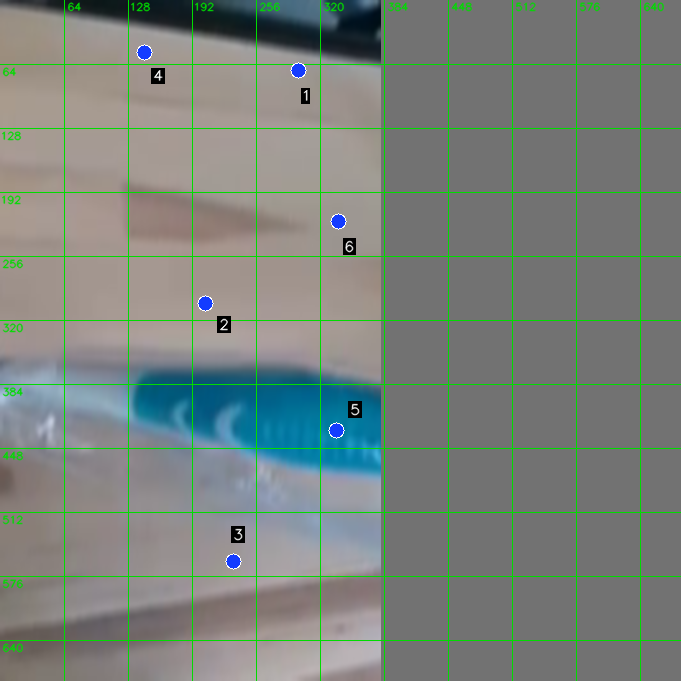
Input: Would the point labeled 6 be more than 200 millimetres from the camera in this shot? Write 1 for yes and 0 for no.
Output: 1
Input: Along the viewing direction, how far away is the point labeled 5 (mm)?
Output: 96 millimetres
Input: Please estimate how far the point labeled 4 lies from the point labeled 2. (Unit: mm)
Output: 149 millimetres
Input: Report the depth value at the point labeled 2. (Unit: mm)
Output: 437 millimetres
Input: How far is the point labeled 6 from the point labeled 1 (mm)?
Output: 100 millimetres
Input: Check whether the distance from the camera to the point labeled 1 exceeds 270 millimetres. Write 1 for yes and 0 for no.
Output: 1
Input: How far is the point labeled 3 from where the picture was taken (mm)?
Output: 405 millimetres
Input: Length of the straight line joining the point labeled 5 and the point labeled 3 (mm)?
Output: 323 millimetres
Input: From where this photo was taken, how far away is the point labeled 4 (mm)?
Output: 462 millimetres
